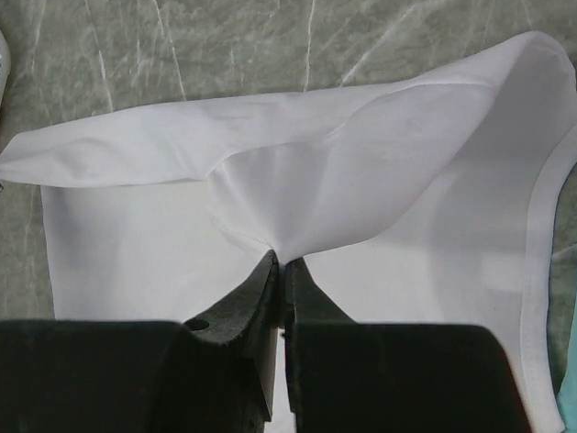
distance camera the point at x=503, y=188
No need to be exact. 22 cm
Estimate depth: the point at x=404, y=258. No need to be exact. 26 cm
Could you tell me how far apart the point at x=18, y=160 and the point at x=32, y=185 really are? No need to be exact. 10 cm
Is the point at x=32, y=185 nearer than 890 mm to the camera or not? yes
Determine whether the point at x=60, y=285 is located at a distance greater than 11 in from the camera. yes
